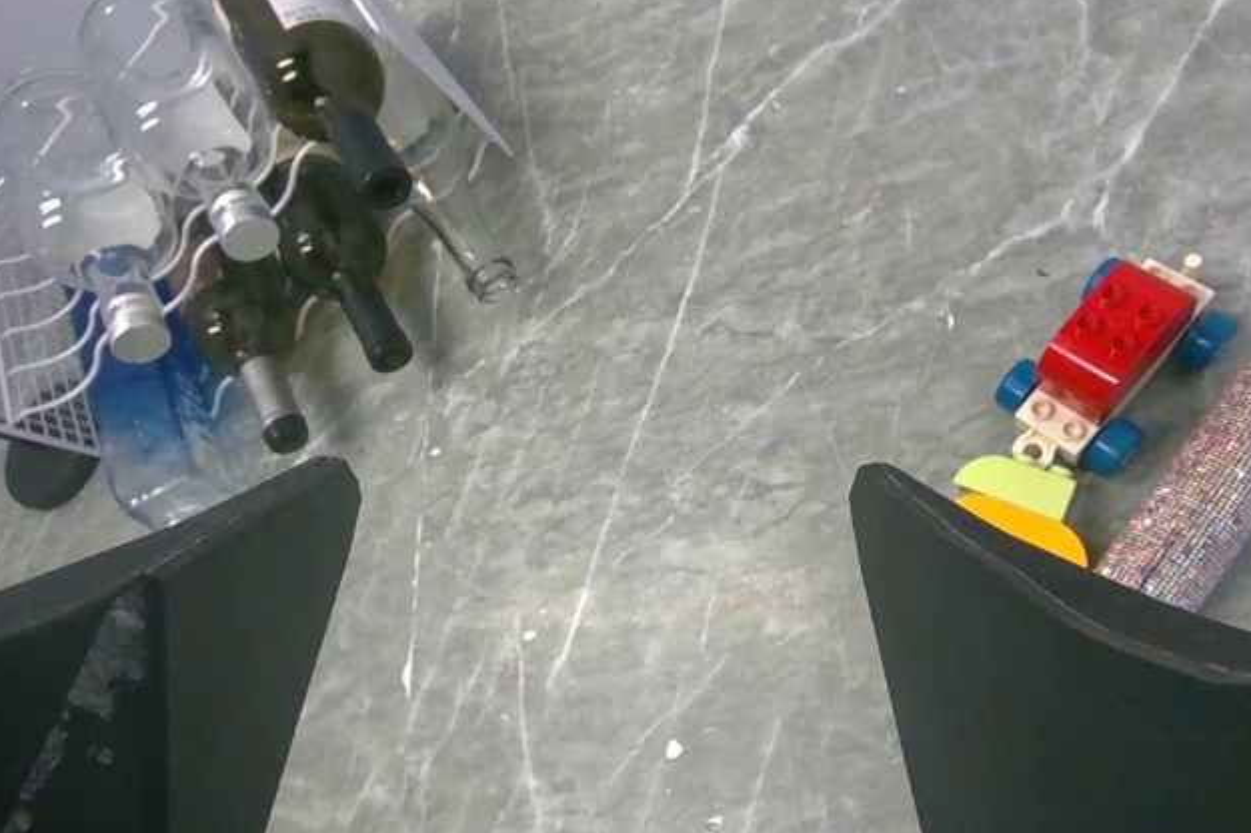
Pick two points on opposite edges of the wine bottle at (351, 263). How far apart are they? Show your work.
Physical size ≈ 6.1 cm
Opposite edges: (309, 288), (385, 244)
Apparent size = √((385 − 309)² + (288 − 244)²) = 88 px
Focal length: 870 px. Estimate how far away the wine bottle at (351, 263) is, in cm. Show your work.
Depth = focal length × physical size ÷ apparent size = 870 × 6.1 ÷ 88 = 60.3 cm
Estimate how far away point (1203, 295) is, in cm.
38.0
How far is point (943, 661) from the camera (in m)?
0.105
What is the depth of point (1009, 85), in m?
0.488
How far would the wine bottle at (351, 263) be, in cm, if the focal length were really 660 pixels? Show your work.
Depth = focal length × physical size ÷ apparent size = 660 × 6.1 ÷ 88 = 45.7 cm
